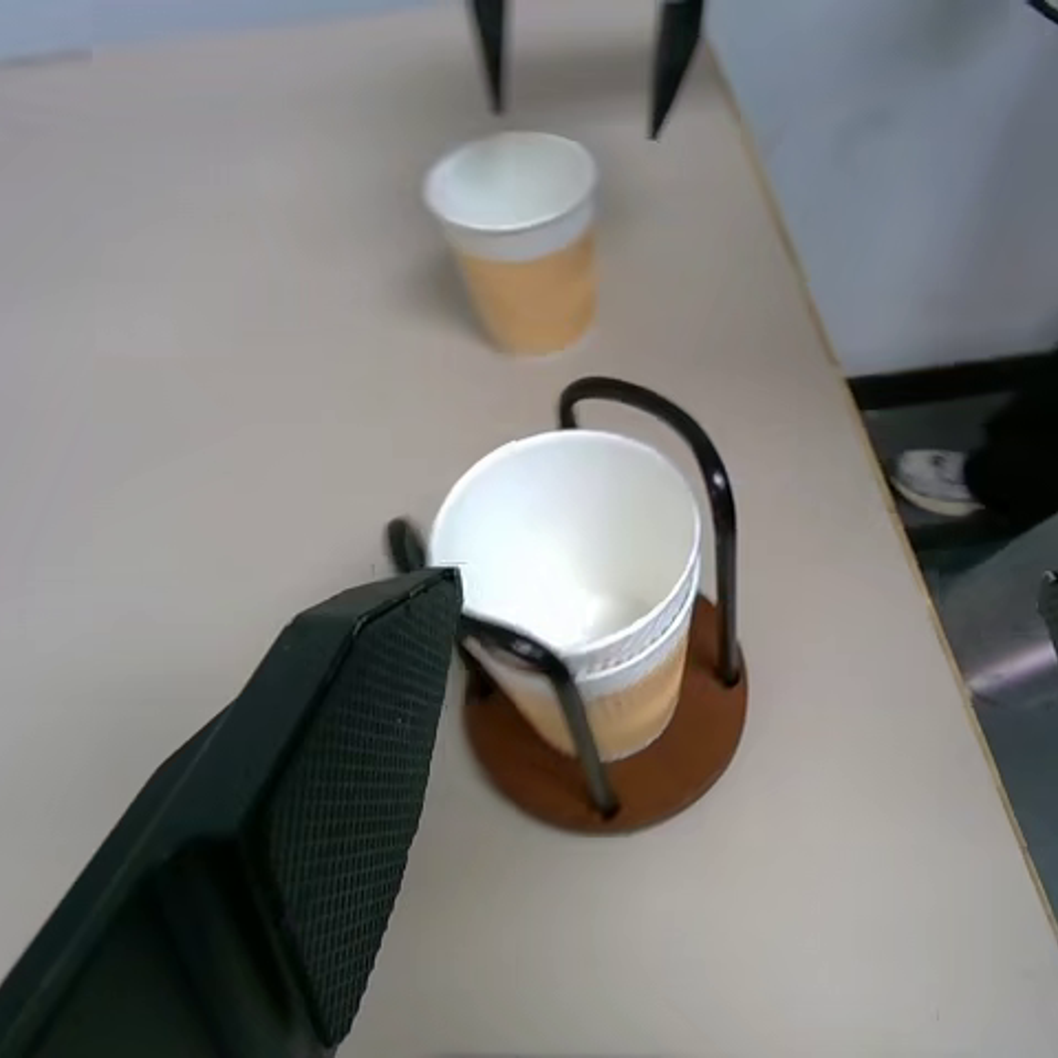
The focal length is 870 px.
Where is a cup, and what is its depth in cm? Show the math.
Position in the image: (508, 197)
Edges: (510, 133), (510, 349)
Span in pixels = 349 - 133 = 216 px
Physical span ≈ 9.3 cm
Distance from the camera = focal length × physical span / span in pixels = 870 × 9.3 / 216 = 37.5 cm
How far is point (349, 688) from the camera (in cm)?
7.2
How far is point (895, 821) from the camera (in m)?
0.292
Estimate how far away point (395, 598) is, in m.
0.087
